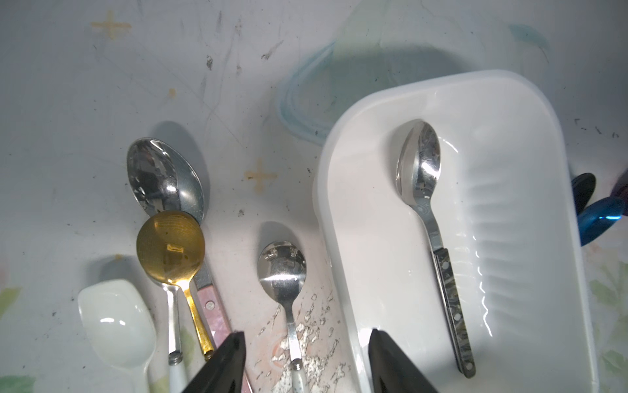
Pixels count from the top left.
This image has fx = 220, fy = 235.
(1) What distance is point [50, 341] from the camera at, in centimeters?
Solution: I'd say 14.7 centimeters.
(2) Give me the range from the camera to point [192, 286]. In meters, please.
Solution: Point [192, 286] sits about 0.153 meters away.
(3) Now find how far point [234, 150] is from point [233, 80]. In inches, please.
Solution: It's about 1.9 inches.
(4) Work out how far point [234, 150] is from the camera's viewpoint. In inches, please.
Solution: Around 6.5 inches.
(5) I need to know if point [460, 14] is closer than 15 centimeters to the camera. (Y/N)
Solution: N
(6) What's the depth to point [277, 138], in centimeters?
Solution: 17.0 centimeters or so.
